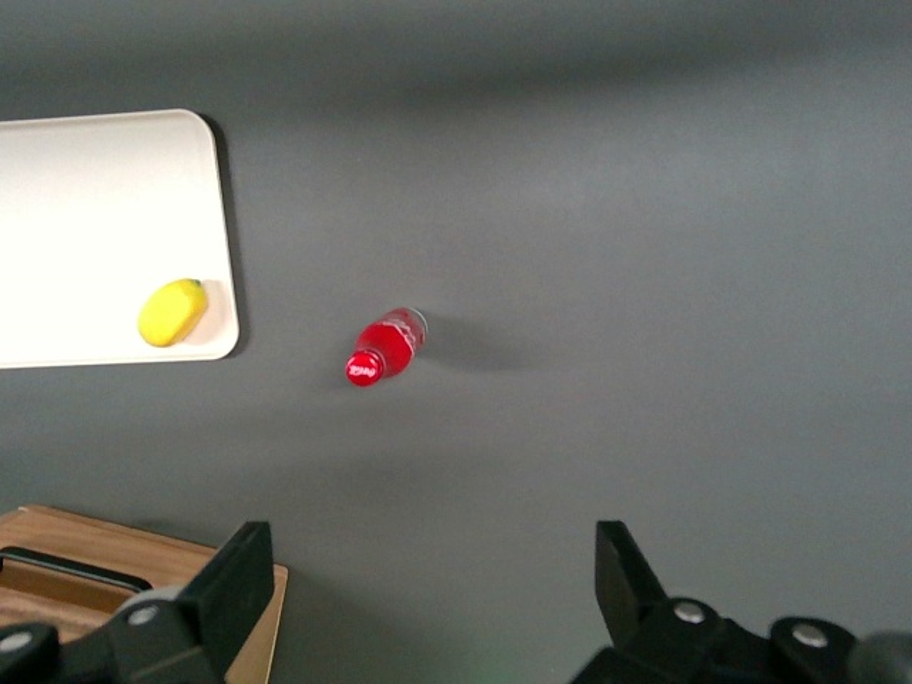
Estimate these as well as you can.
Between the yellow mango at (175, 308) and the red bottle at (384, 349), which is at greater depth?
The yellow mango, I'd say.

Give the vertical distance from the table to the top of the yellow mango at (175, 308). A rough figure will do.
Its top is 5 cm up.

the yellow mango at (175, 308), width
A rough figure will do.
The yellow mango at (175, 308): about 5 cm.

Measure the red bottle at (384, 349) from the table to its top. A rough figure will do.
Its top is 19 cm up.

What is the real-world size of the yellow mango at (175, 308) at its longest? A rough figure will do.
About 8 cm.

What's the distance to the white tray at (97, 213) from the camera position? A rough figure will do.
60 cm or so.

